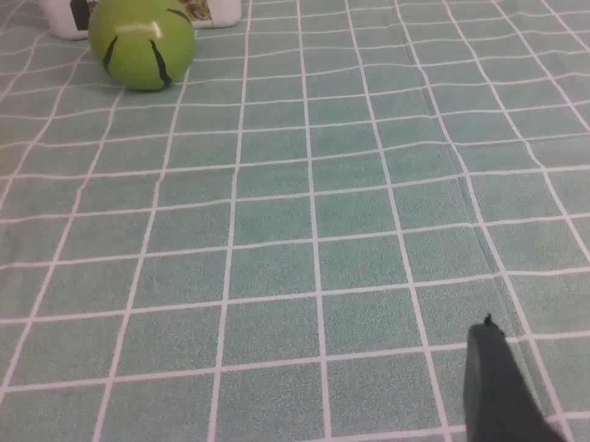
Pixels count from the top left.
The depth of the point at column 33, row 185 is 37.8 centimeters.
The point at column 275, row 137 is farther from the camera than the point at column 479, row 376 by 30.5 centimeters.
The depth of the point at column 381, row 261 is 29.7 centimeters.
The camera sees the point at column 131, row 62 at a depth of 42.6 centimeters.
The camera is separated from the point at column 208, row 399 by 24.8 centimeters.
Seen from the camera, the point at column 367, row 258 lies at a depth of 30.0 centimeters.
